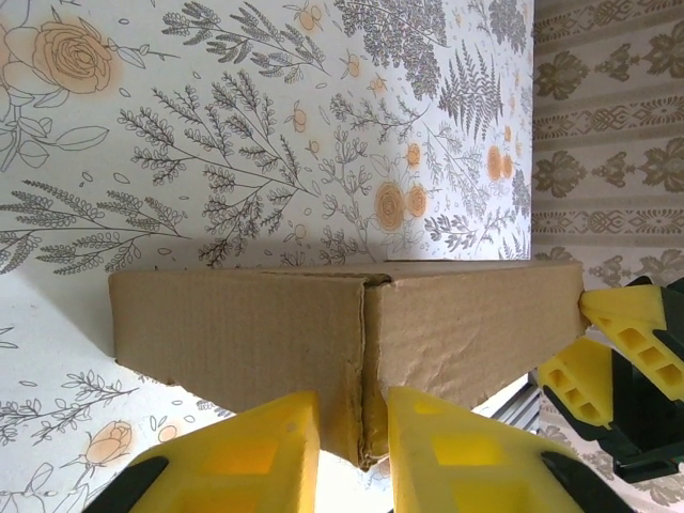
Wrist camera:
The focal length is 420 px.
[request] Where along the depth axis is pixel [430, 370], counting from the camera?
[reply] 10.8cm
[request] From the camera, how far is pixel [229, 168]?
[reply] 21.8cm
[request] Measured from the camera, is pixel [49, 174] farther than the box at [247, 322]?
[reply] yes
